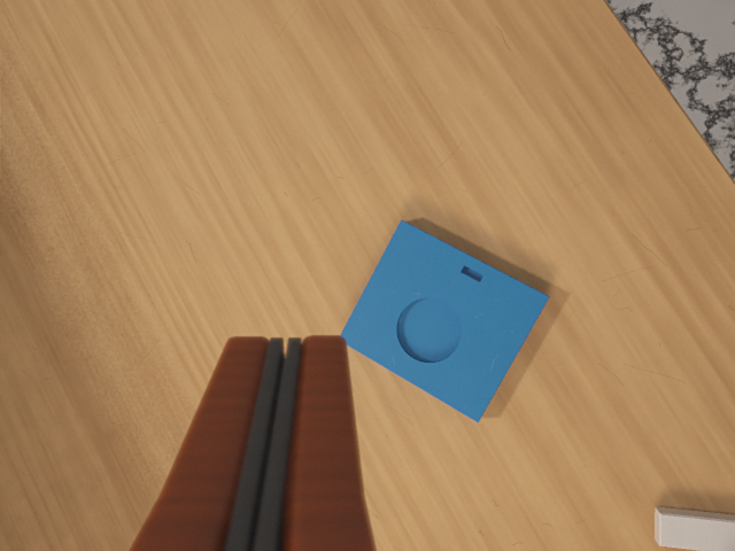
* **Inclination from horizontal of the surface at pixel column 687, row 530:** 0°
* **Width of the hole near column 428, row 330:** 0.04 meters
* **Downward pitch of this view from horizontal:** 77°
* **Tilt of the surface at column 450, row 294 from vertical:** 90°
